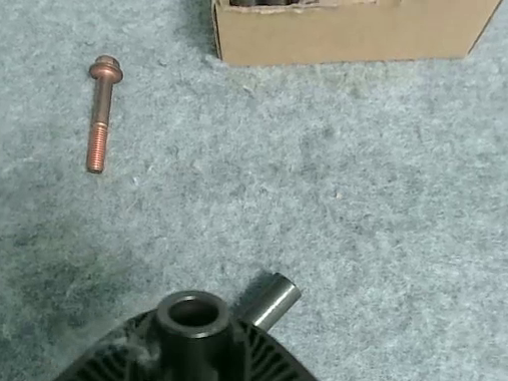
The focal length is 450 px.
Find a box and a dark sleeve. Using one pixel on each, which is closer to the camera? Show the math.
Box: pixel (354, 34), depth ≈ 26.8 cm
Dark sleeve: pixel (190, 366), depth ≈ 11.3 cm
Compare the depths: 11.3 < 26.8
Closer: dark sleeve
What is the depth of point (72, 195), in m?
0.265
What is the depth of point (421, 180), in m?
0.255
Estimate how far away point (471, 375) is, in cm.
21.9
